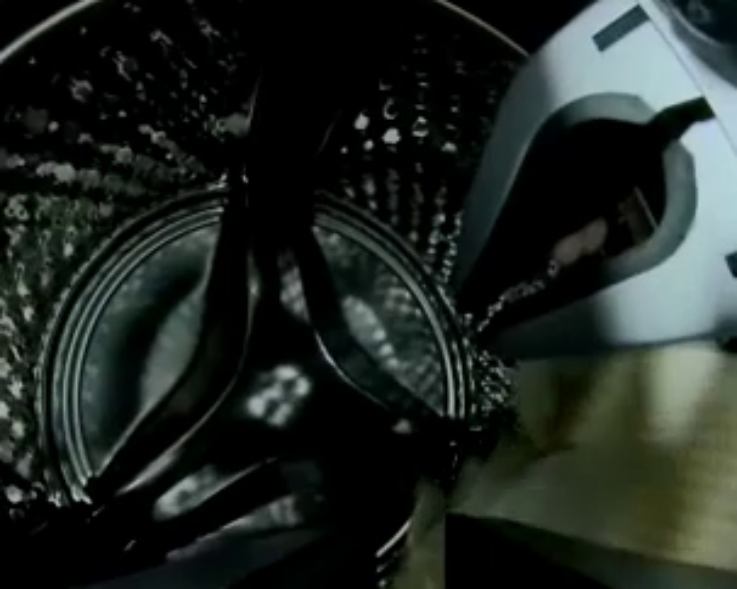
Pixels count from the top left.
### Please report the distance between the lens and point [169, 405].
roughly 15.2 inches

### What is the depth value of point [108, 463]?
roughly 13.6 inches

### Guess how far point [689, 334] is from the lens.
roughly 2.8 inches

### Which is at a greater distance from the camera, point [550, 52] or point [203, 271]?
point [203, 271]

### Give me the depth of point [543, 115].
roughly 3.7 inches

